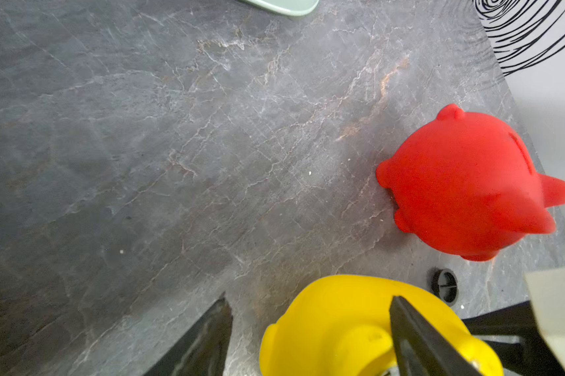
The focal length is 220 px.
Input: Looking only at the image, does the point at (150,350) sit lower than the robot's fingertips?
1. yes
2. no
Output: 1
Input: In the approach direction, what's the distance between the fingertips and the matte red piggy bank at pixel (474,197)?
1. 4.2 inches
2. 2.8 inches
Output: 2
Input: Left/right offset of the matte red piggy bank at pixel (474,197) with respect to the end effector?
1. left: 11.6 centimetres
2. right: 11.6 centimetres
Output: 2
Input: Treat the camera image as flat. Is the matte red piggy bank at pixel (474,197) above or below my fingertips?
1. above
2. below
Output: 1
